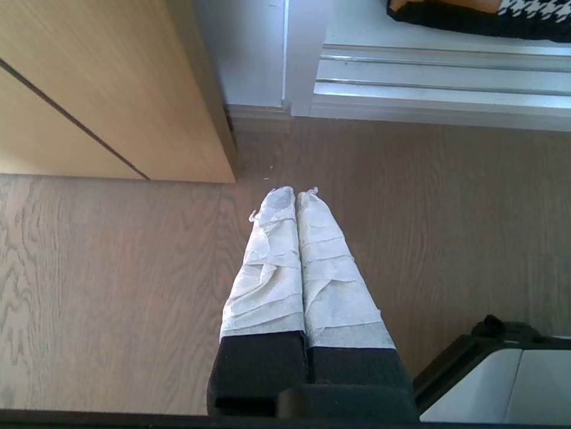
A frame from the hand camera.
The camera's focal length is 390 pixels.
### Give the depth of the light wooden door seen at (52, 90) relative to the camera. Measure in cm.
35.5 centimetres

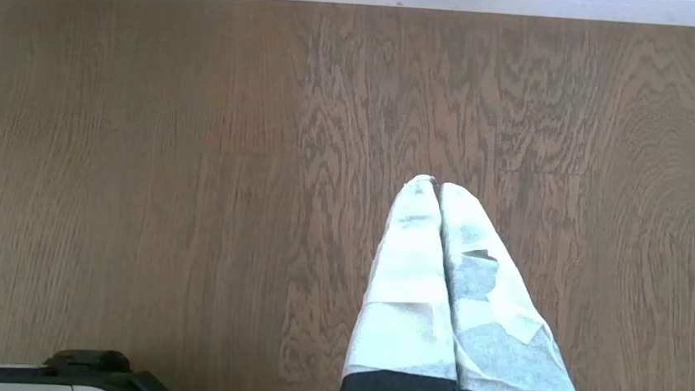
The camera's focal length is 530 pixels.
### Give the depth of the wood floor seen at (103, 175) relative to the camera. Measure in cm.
73.1 centimetres

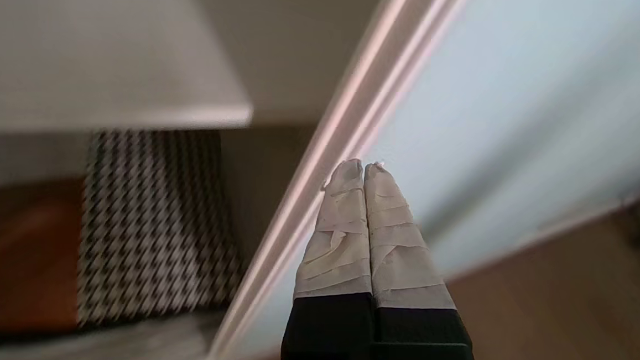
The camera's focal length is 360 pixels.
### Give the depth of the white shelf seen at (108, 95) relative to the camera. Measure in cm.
26.6 centimetres

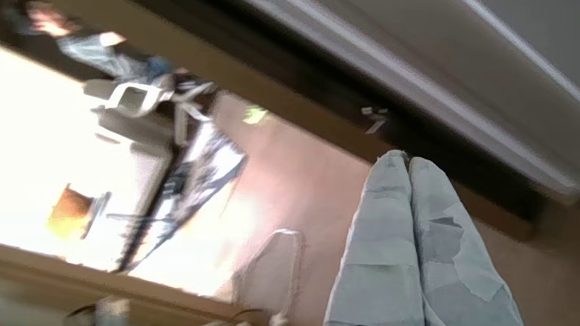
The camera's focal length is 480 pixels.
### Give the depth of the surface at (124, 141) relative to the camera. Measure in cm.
409.1 centimetres

